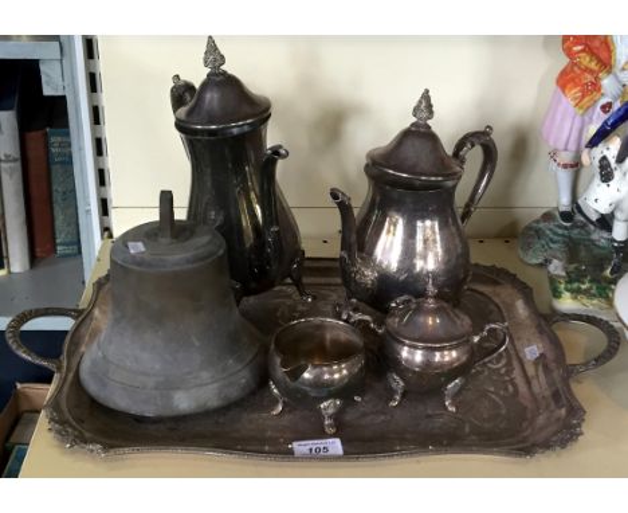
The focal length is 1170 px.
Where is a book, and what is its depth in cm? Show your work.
Position in the image: (63, 192)
Edge pixels: (58, 128), (69, 255)
Size in pixels = √((69 - 58)² + (255 - 128)²) = 127 px
True size ≈ 16.8 cm
Distance from the camera = focal length · true size / size in pixels = 1170 · 16.8 / 127 = 154.8 cm
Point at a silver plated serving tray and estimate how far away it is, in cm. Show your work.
Position in the image: (367, 427)
Edge pixels: (50, 395), (613, 352)
Size in pixels = √((613 - 50)² + (395 - 352)²) = 565 px
True size ≈ 56.7 cm
Distance from the camera = focal length · true size / size in pixels = 1170 · 56.7 / 565 = 117.4 cm
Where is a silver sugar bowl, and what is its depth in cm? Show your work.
Position in the image: (428, 345)
Edge pixels: (341, 317), (490, 359)
Size in pixels = √((490 - 341)² + (359 - 317)²) = 155 px
True size ≈ 15.5 cm
Distance from the camera = focal length · true size / size in pixels = 1170 · 15.5 / 155 = 117.0 cm
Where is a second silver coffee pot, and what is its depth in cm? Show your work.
Position in the image: (411, 216)
Edge pixels: (376, 308), (427, 90)
Size in pixels = √((427 - 376)² + (308 - 90)²) = 224 px
True size ≈ 23.3 cm
Distance from the camera = focal length · true size / size in pixels = 1170 · 23.3 / 224 = 121.7 cm
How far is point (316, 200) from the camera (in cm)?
150.7
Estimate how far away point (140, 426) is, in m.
1.148
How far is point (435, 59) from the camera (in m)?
1.409
